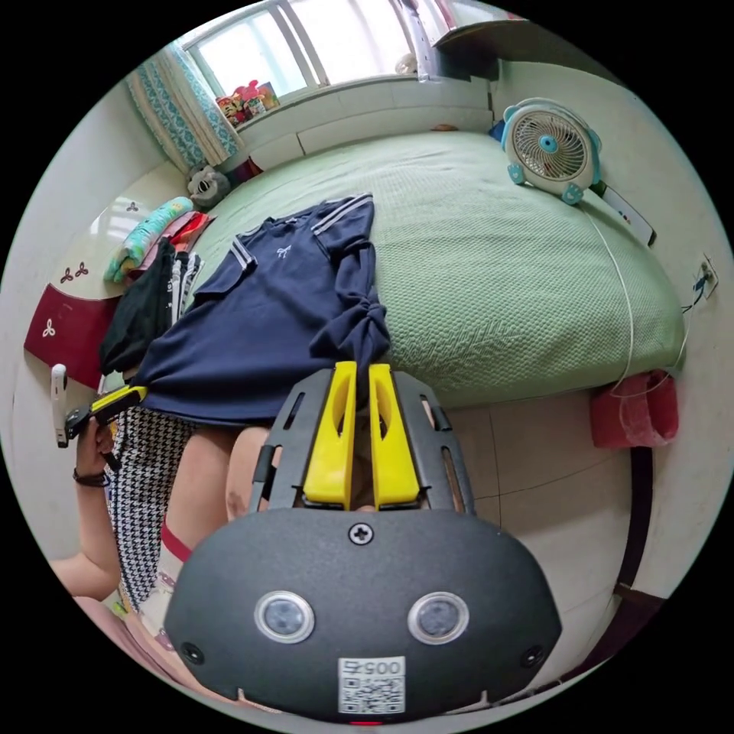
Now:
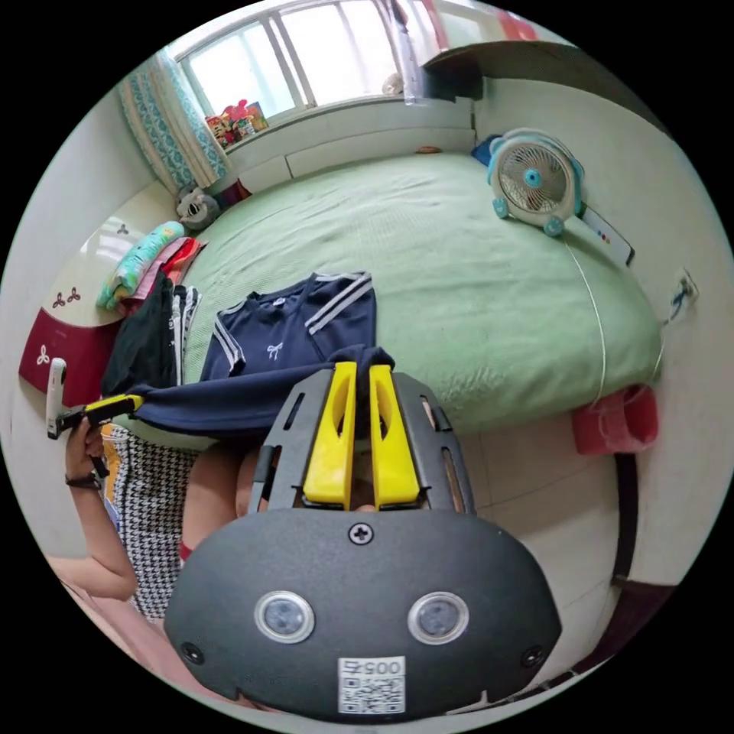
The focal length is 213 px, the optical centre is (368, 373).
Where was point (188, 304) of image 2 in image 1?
[189, 269]
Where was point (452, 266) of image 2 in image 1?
[462, 219]
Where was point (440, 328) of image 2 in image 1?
[446, 276]
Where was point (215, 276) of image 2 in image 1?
[219, 243]
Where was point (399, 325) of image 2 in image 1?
[400, 272]
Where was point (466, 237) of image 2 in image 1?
[478, 196]
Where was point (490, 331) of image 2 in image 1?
[504, 282]
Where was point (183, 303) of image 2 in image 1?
[184, 267]
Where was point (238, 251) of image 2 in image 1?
[245, 219]
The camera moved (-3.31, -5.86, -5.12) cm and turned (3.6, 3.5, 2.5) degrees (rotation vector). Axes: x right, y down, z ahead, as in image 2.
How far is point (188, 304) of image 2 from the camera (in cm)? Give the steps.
Same point in image 1: (189, 269)
Lens distortion: too large to triangulate
Estimated depth ≈ 55.8 cm
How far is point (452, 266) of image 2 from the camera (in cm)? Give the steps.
Same point in image 1: (462, 219)
Lens distortion: too large to triangulate
Estimated depth ≈ 43.8 cm
